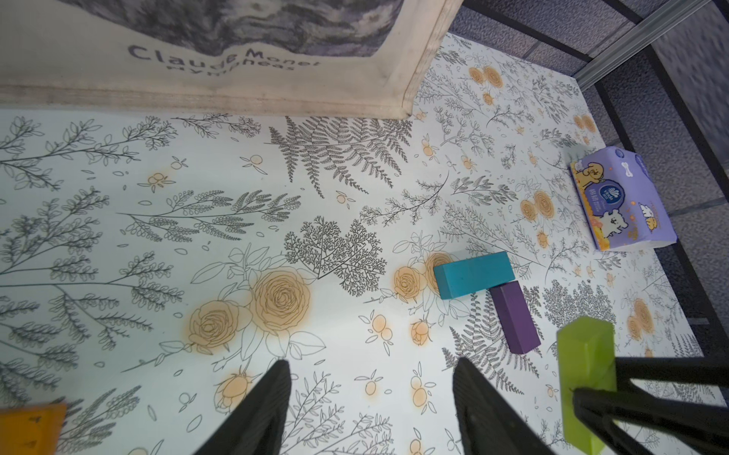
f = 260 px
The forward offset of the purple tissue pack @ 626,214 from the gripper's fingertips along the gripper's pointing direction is 25.2 centimetres.
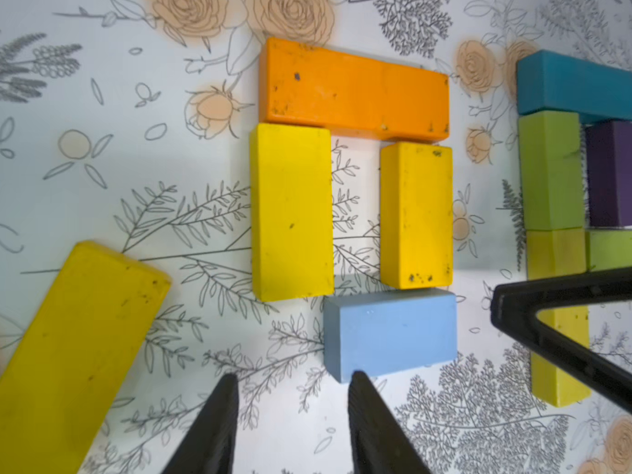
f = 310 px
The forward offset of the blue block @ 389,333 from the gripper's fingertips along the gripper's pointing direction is 3.2 centimetres.
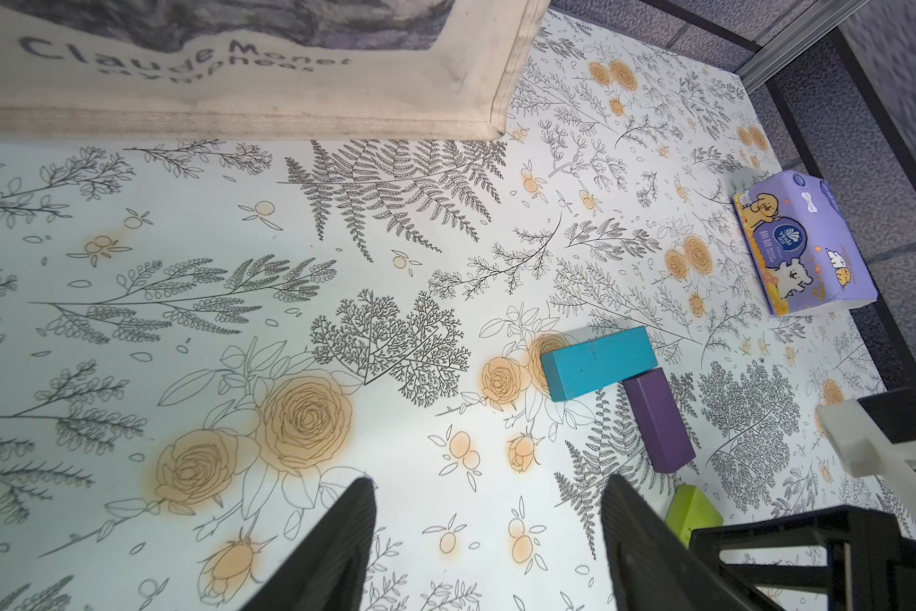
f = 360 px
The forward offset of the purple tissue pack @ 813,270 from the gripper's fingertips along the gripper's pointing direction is 25.4 centimetres.
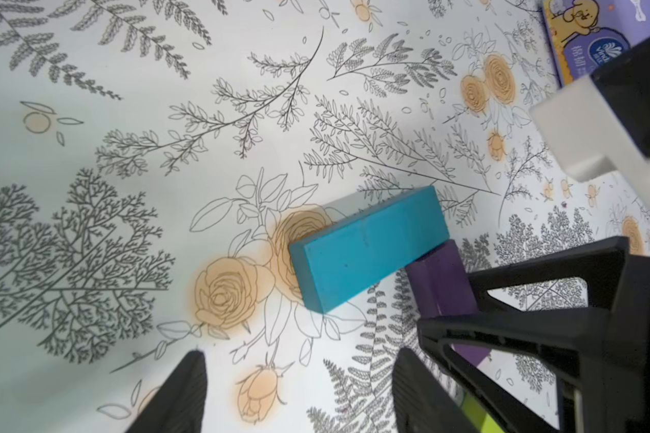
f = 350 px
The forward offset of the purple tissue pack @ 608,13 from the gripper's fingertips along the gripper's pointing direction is 24.2 centimetres.
